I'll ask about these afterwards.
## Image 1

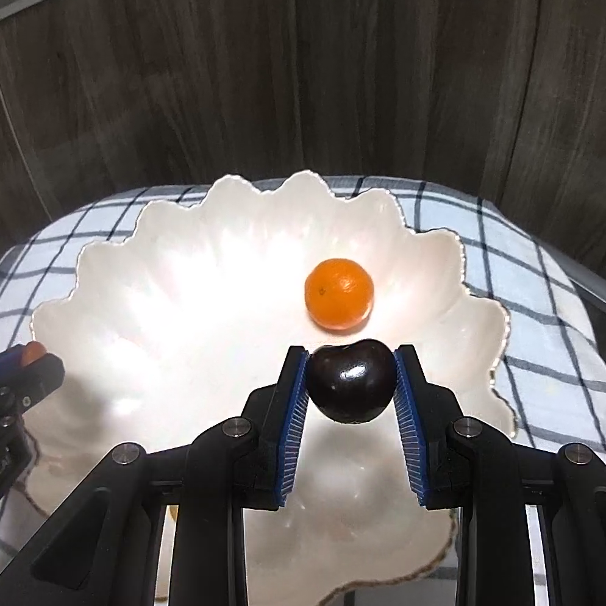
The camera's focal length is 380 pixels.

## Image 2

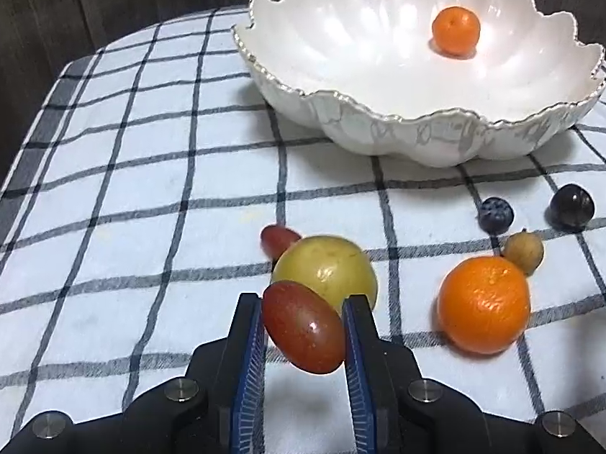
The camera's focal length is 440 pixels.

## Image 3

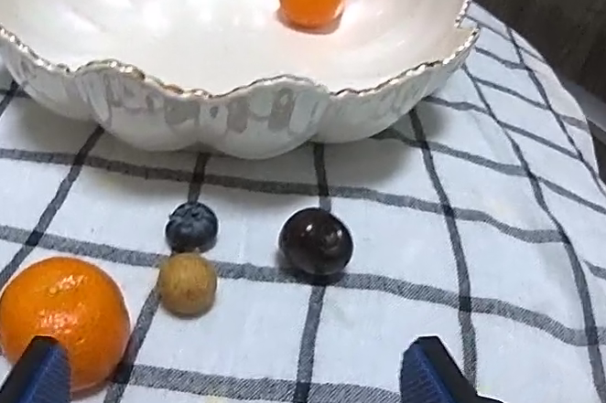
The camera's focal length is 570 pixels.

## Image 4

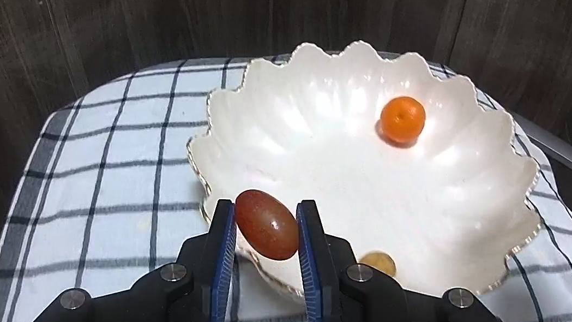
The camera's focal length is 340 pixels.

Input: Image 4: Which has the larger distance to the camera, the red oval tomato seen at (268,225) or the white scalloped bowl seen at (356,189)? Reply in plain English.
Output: Of the pair the red oval tomato seen at (268,225) and the white scalloped bowl seen at (356,189), the one farther out is the white scalloped bowl.
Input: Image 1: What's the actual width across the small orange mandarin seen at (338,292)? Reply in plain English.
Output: The real width of the small orange mandarin seen at (338,292) is roughly 1.7 inches.
